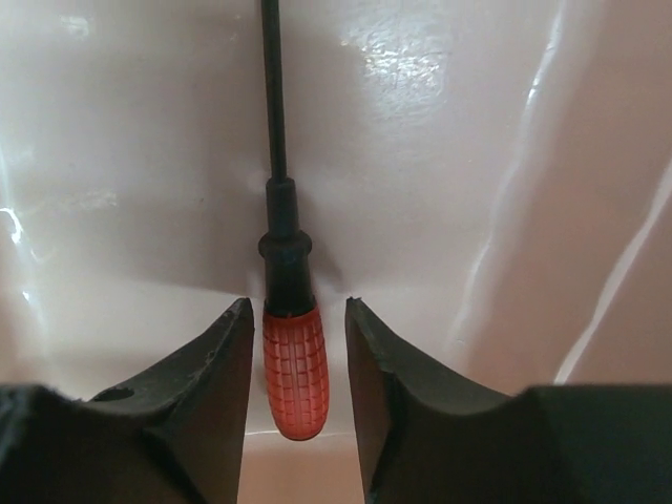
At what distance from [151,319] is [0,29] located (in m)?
0.09

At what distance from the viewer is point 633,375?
0.11m

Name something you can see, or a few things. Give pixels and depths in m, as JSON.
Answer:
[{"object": "thin dark shaft", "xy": [275, 105], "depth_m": 0.116}]

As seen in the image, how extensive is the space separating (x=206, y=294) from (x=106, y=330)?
0.04 meters

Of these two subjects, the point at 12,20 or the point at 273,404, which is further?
the point at 273,404

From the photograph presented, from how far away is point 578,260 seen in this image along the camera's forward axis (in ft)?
0.42

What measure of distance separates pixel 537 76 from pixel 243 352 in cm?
10.7

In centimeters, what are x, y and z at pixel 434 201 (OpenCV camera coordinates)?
(2.9, -1.5, 14.0)

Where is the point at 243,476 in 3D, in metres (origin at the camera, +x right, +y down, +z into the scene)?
(-0.038, 0.092, 0.181)

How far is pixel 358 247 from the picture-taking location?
0.14 m

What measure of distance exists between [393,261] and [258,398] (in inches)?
3.11

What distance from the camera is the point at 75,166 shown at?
0.12 m

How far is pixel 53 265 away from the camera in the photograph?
13.5 centimetres

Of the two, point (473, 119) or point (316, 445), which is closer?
point (473, 119)

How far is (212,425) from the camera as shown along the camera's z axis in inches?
3.14

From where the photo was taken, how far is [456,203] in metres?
0.14

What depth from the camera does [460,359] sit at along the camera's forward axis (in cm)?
17.4

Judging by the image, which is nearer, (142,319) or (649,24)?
(649,24)
